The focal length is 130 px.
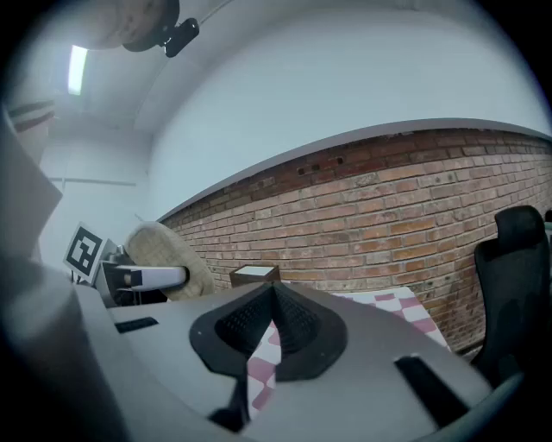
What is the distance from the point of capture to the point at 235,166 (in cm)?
65.6

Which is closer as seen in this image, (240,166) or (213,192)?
(240,166)

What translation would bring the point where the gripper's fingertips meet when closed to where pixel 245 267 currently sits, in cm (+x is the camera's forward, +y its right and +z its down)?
(52.7, -15.3, 18.9)

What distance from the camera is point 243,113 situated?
620mm

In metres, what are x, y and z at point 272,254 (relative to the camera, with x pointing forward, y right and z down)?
(0.724, -0.022, 0.195)

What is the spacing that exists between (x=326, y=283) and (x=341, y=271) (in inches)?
3.93

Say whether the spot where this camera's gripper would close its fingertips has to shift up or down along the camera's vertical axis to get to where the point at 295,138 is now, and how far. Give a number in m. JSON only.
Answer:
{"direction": "up", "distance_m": 0.397}

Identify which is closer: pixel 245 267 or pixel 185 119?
pixel 245 267

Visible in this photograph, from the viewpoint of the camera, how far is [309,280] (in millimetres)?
627

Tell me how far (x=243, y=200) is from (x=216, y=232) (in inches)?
14.52

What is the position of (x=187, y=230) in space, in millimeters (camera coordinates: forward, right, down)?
(1191, -919, 115)

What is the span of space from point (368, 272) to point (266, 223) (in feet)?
1.90

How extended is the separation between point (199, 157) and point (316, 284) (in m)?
1.11

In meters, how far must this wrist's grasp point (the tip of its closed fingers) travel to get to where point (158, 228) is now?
0.19

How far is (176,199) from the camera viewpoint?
1.01 m

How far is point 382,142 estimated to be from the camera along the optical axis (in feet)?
1.48

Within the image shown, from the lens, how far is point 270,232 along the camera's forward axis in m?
0.73

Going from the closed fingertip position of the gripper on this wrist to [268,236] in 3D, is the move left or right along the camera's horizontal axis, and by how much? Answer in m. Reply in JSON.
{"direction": "left", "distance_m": 0.039}

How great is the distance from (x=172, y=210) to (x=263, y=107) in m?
1.22

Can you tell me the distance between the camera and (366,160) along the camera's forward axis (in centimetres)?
49.3

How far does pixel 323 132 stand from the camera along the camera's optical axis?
0.45 metres

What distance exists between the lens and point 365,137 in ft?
1.46

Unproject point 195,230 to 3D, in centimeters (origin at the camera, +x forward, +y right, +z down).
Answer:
(111.4, -76.8, 10.5)

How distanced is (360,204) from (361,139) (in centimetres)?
31.1

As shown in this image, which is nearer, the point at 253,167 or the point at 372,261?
the point at 372,261

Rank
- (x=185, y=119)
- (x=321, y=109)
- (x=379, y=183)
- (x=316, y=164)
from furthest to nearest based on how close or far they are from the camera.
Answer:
1. (x=185, y=119)
2. (x=316, y=164)
3. (x=379, y=183)
4. (x=321, y=109)

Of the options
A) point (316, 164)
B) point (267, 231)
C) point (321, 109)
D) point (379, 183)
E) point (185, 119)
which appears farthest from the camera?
point (185, 119)
